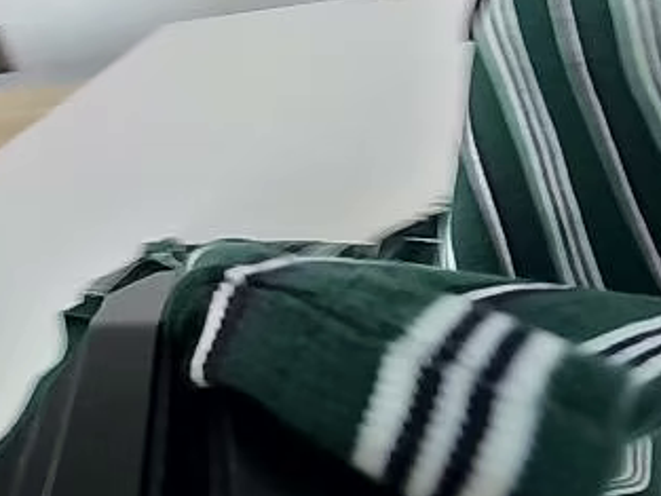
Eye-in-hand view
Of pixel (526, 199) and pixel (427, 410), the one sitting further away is pixel (526, 199).
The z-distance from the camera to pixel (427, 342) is 6.6 centimeters.
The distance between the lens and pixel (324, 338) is 6.8 centimeters.
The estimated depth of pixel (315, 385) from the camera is 6.7 centimeters.
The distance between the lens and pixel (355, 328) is 6.8 centimeters.
